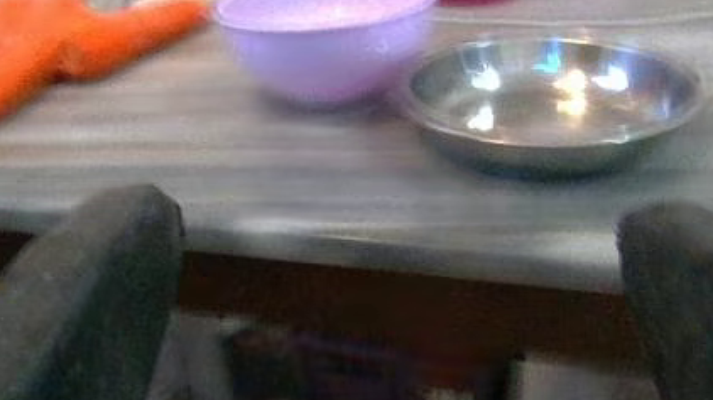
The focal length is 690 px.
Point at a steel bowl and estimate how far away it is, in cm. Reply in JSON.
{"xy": [548, 98], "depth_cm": 39.6}
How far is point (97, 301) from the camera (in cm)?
7.0
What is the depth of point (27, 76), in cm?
49.3
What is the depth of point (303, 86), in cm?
39.5
